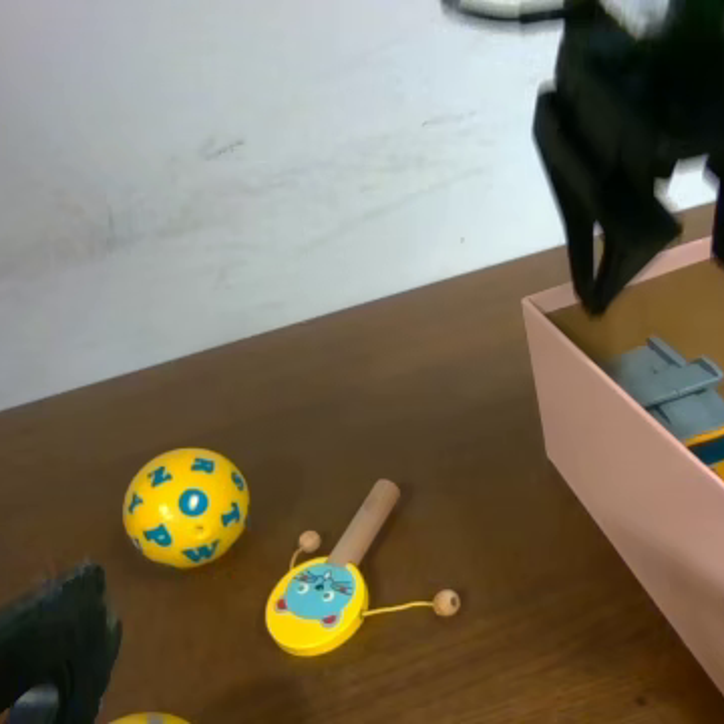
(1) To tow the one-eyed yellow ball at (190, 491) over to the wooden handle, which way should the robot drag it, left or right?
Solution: right
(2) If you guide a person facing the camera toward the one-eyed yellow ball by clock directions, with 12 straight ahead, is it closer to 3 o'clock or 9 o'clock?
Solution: 3 o'clock
